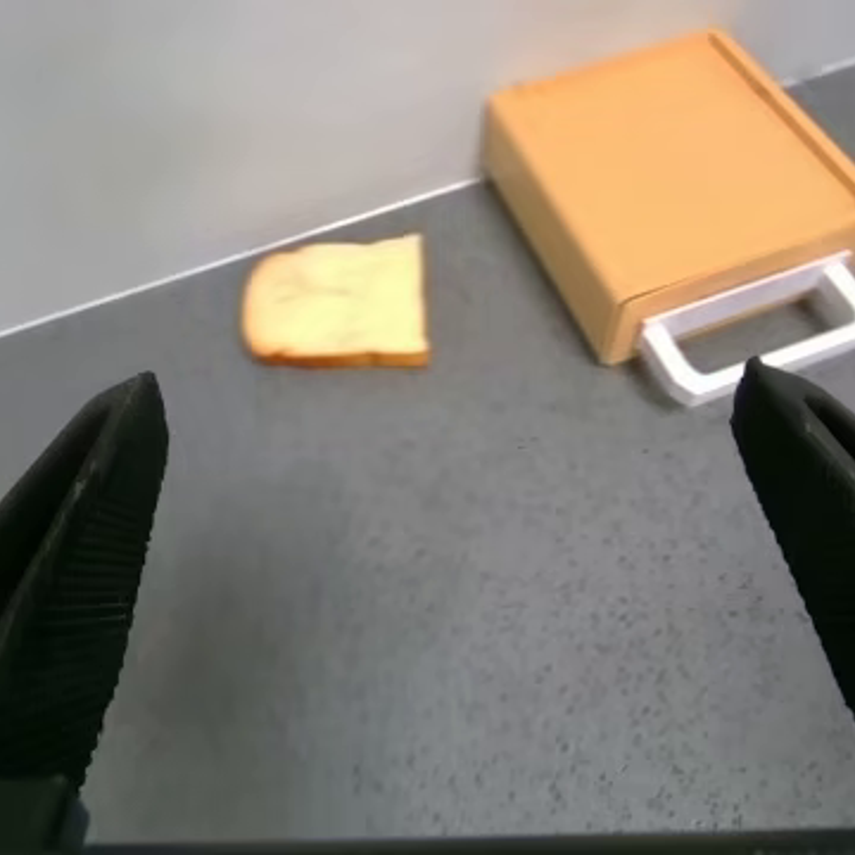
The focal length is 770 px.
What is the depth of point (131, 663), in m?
0.46
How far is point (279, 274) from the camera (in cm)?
57.5
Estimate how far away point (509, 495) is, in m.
0.49
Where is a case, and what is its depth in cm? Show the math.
Position in the image: (682, 179)
Endpoints: (525, 241), (816, 123)
Span in the image = sqrt((816 - 525)^2 + (241 - 123)^2) = 314 px
True span ≈ 20.9 cm
Depth = focal length * true span / span in the image = 770 * 20.9 / 314 = 51.3 cm
